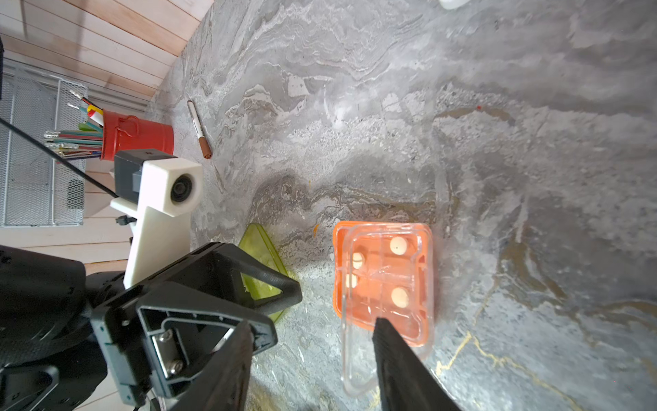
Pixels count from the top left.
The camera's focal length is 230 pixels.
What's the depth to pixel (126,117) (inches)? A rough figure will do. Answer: About 18 inches
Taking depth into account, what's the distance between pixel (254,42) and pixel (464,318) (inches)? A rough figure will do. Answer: About 13 inches
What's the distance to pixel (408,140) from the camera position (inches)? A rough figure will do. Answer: About 6 inches
